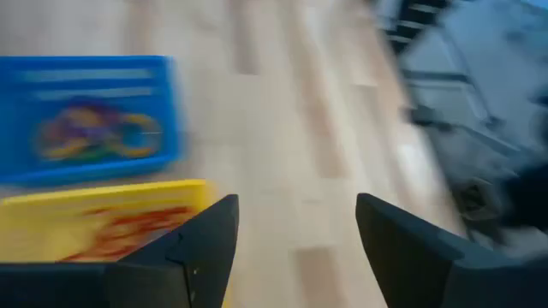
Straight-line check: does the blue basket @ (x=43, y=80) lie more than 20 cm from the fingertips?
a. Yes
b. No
a. Yes
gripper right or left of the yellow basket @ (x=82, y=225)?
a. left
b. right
b. right
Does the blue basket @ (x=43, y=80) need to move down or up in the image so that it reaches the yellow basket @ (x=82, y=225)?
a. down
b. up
a. down
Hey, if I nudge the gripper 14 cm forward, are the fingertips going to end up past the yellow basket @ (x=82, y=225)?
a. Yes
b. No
a. Yes
